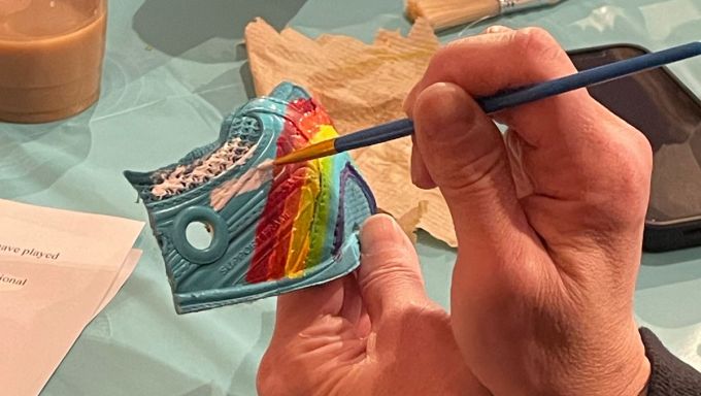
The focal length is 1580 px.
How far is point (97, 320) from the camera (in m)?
0.64
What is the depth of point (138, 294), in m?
0.65
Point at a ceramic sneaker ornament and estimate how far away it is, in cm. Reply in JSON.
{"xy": [257, 206], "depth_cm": 53.9}
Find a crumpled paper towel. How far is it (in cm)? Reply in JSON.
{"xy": [361, 103], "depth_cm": 75.0}
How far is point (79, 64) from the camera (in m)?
0.75
